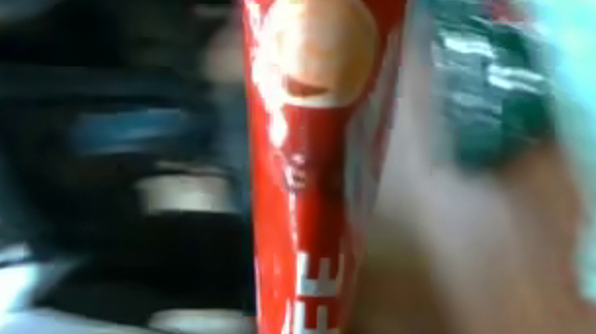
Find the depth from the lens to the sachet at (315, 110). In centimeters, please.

7.8 centimeters

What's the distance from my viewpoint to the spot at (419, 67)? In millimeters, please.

336 millimeters

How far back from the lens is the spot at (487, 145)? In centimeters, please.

28.3 centimeters

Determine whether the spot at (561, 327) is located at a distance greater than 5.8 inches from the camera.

Yes

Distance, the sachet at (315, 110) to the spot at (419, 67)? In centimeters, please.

26.9 centimeters

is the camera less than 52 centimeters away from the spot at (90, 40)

Yes

